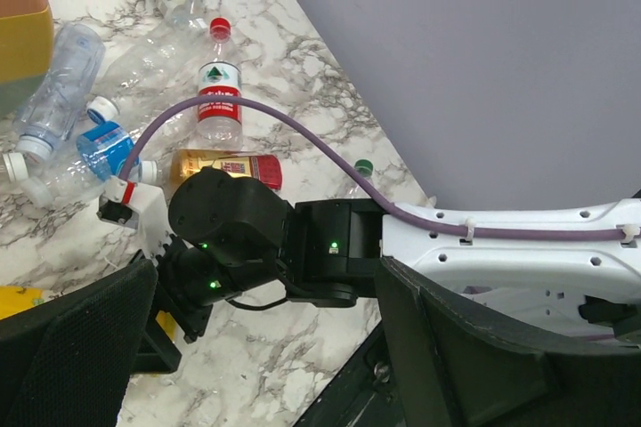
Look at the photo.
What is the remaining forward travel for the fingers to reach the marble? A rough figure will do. approx. 104 mm
